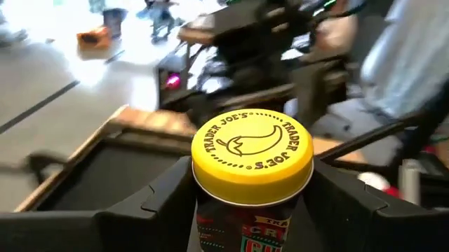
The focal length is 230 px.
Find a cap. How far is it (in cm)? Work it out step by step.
Pixel: (253, 148)
Edges: (192, 157), (312, 157)
Size in the image = 312 - 192 = 120 px
Actual size: about 4.4 cm
Distance = focal length * actual size / size in the image = 230 * 4.4 / 120 = 8.4 cm
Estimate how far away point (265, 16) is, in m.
0.197
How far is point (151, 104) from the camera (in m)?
2.235
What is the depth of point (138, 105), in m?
2.187
